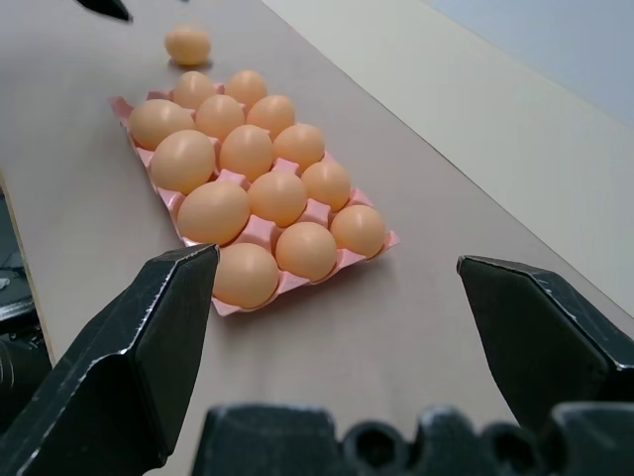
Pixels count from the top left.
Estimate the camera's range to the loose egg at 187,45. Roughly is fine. 41 cm
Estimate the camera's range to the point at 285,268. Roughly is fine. 24 cm
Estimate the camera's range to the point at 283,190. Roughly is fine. 27 cm
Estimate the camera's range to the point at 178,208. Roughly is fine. 25 cm
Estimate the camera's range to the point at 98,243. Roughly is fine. 26 cm
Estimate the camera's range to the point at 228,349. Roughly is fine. 22 cm
